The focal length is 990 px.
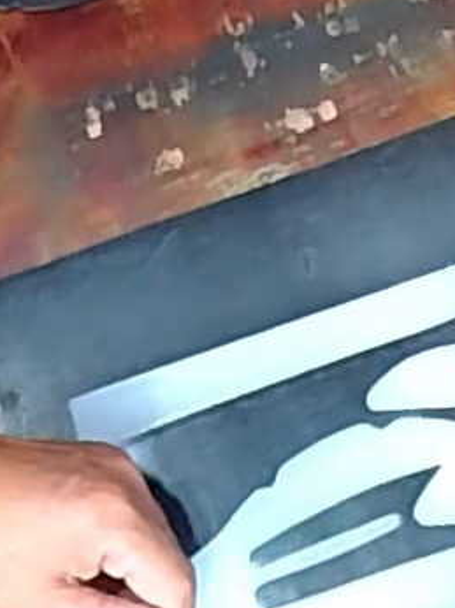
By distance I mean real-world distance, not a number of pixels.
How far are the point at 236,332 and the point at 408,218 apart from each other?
0.12 meters

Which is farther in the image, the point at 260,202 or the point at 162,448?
the point at 260,202

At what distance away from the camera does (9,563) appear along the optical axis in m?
0.41

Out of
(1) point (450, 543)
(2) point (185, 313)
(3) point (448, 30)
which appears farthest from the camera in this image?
(3) point (448, 30)

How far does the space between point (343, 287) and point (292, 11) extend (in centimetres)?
19.3

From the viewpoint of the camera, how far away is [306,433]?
537mm

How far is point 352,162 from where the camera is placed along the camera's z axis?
61.3cm

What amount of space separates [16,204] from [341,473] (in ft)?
0.81

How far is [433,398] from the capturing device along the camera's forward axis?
545 mm

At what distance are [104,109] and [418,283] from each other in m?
0.22

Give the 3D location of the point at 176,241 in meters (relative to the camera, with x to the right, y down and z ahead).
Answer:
(-0.030, -0.038, 0.594)

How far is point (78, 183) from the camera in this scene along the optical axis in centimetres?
60.8

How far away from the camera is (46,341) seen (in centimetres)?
57.2

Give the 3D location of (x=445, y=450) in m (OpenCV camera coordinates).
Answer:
(0.110, 0.072, 0.537)

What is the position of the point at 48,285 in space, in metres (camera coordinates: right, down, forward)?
(-0.105, -0.011, 0.579)

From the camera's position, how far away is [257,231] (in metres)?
0.59

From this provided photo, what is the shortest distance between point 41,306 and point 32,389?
47 mm

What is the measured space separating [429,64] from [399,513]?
282 millimetres

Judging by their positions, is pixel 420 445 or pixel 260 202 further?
pixel 260 202

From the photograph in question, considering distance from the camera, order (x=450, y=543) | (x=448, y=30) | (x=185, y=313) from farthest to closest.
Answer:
1. (x=448, y=30)
2. (x=185, y=313)
3. (x=450, y=543)

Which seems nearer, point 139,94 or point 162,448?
point 162,448

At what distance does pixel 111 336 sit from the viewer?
0.57 meters

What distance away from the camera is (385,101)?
624 mm
